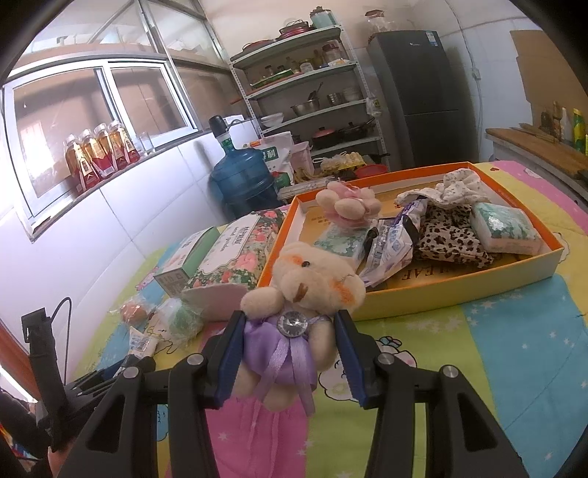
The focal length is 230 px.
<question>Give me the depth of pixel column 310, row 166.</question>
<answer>Roughly 139.1cm from the viewpoint.</answer>
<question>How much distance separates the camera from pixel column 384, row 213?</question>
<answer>28.0cm or so.</answer>
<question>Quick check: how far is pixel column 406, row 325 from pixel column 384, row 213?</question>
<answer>Close to 17.4cm.</answer>
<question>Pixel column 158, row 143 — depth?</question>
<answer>It's 76.1cm away.</answer>
